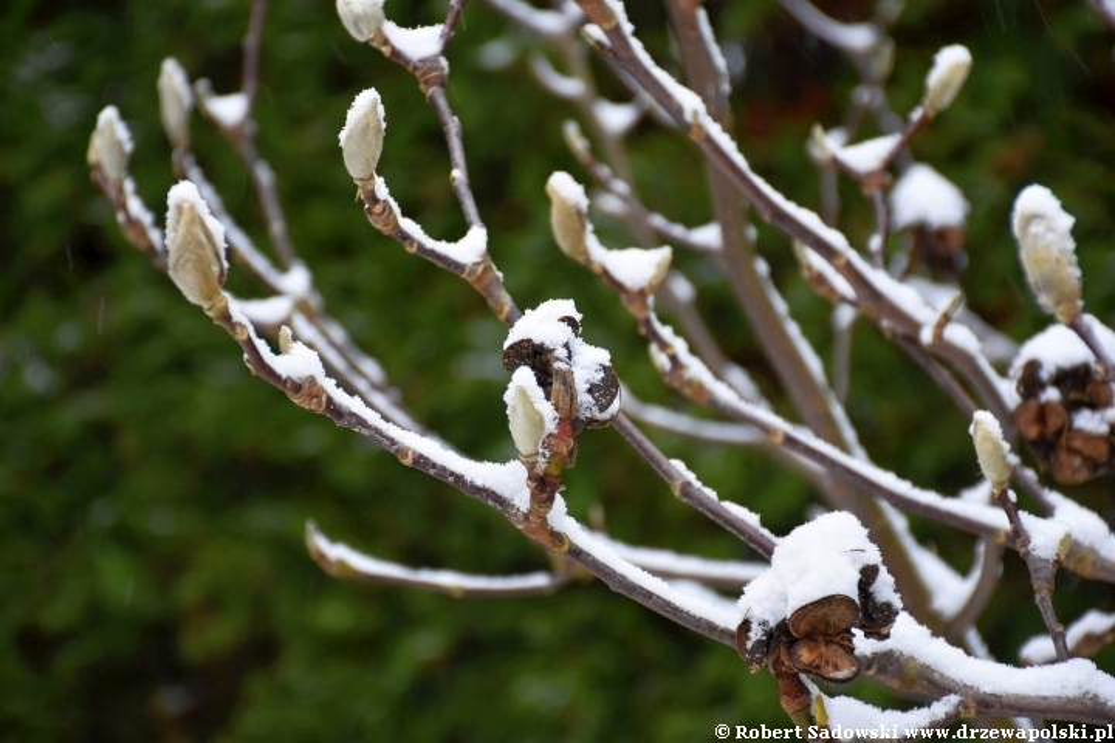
Q1. Which one is closer to the lens, the thin twig near 1036,571 or the bare branch near 423,578, in this image?
A1. Of the bare branch near 423,578 and the thin twig near 1036,571, the one nearer the lens is the thin twig.

Q2. For this image, determine the depth of the point at 589,375. In millimetres, please.
A2. The point at 589,375 is at a depth of 295 mm.

Q3. Please determine how far apart the bare branch near 423,578 and the thin twig near 1036,571 are. In millimetres, please.
A3. Taking depth into account, the bare branch near 423,578 and the thin twig near 1036,571 are 156 mm apart.

